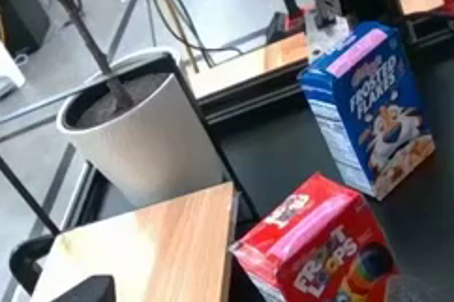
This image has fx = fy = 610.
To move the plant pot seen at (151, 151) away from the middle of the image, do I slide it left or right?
left

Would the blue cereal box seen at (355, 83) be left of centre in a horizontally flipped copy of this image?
yes

